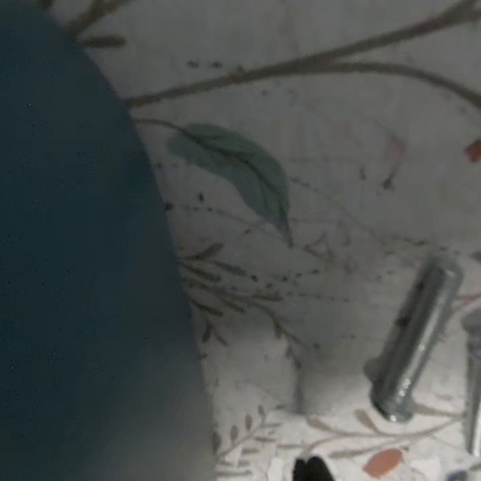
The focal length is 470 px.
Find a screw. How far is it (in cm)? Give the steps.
Location: (416, 332)
Opposite edges: (385, 418), (444, 257)
Size in the image = sqrt((444 - 385)^2 + (418 - 257)^2) = 171 px
True size: about 3.4 cm
Depth = focal length * true size / size in the image = 470 * 3.4 / 171 = 9.3 cm
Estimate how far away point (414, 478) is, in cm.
11.6
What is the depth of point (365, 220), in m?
0.08
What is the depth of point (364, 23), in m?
0.07
